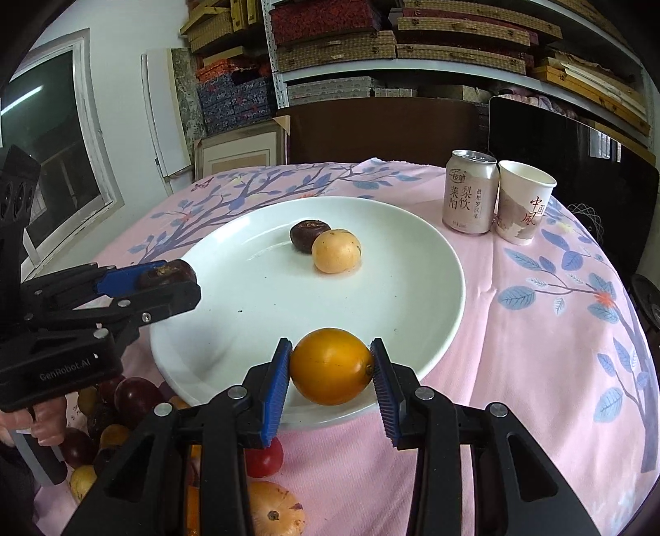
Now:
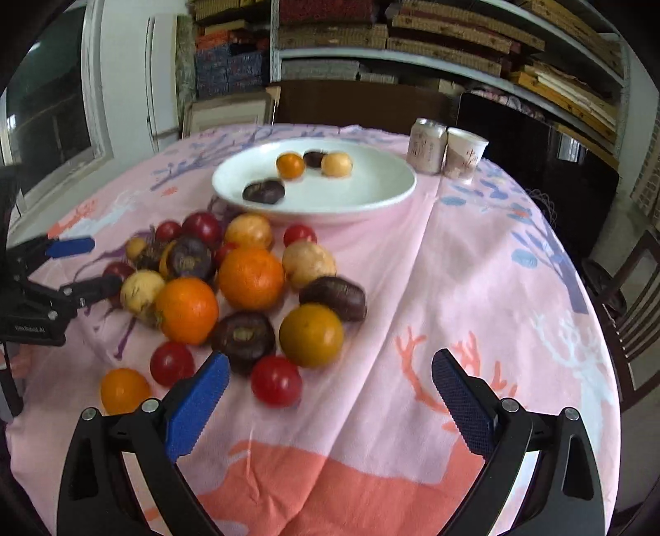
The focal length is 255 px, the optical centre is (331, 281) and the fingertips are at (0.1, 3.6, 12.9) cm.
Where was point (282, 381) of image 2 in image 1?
out of view
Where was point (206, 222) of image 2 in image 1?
[140, 396]
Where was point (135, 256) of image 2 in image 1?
[88, 413]
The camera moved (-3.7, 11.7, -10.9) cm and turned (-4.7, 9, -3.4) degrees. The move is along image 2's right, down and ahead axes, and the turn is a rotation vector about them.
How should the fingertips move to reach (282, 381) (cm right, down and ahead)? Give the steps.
Match in image 1: out of view, so can't triangulate
Estimated depth ≈ 12.0 cm
Right of the camera ≈ -2.5 cm
Down from the camera ≈ 5.1 cm
From the fingertips = (right, down, depth) − fingertips = (-2.5, 5.1, 12.0) − (0.1, 3.6, 12.9) = (-2.6, 1.5, -0.9) cm
Between the fingers? maybe
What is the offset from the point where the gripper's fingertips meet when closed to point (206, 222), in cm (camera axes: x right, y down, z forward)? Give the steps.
Match in image 1: (140, 396)
Lens distortion: too large to triangulate
Estimated depth ≈ 20.7 cm
Right of the camera ≈ -11.4 cm
Down from the camera ≈ -5.3 cm
From the fingertips = (right, down, depth) − fingertips = (-11.4, -5.3, 20.7) − (0.1, 3.6, 12.9) = (-11.5, -8.9, 7.8) cm
Between the fingers? no
